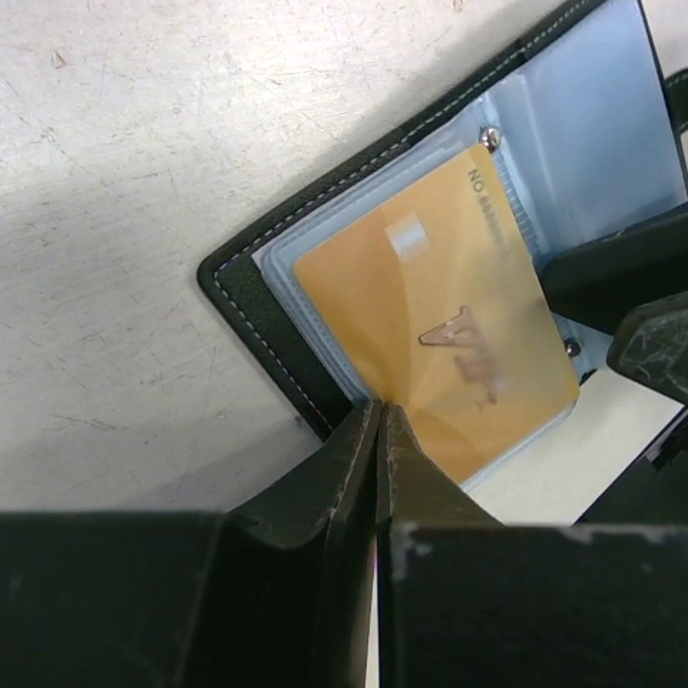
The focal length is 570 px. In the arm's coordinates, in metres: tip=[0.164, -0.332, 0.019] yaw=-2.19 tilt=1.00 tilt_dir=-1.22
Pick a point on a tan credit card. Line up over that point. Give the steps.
Tan credit card: pixel (424, 290)
Spot straight below the gripper: (365, 411)
Gap right in the picture ~ 0.011 m
Gap up in the picture ~ 0.033 m
Picture right, in the arm's axes = (cos(yaw), sin(yaw)) = (cos(-2.19), sin(-2.19)) = (-0.580, -0.814)
Picture up, in the arm's axes = (-sin(yaw), cos(yaw)) = (0.814, -0.580)
Move = gap right * picture right + gap up * picture up = 0.011 * (-0.580, -0.814) + 0.033 * (0.814, -0.580) = (0.020, -0.028) m
Target = tip + move = (0.164, -0.332) + (0.020, -0.028) = (0.184, -0.360) m
Length of the move = sqrt(0.020**2 + (-0.028)**2) = 0.034 m
Lined up already (within 0.02 m)? 0.034 >= 0.02, so no
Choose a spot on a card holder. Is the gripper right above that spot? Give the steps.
Card holder: pixel (588, 158)
Spot straight below the gripper: (365, 411)
Gap right in the picture ~ 0.064 m
Gap up in the picture ~ 0.072 m
Picture right, in the arm's axes = (cos(yaw), sin(yaw)) = (cos(-2.19), sin(-2.19)) = (-0.580, -0.814)
Picture up, in the arm's axes = (-sin(yaw), cos(yaw)) = (0.814, -0.580)
Move = gap right * picture right + gap up * picture up = 0.064 * (-0.580, -0.814) + 0.072 * (0.814, -0.580) = (0.021, -0.094) m
Target = tip + move = (0.164, -0.332) + (0.021, -0.094) = (0.185, -0.426) m
Length of the move = sqrt(0.021**2 + (-0.094)**2) = 0.096 m
Lined up (within 0.02 m)? 0.096 >= 0.02, so no
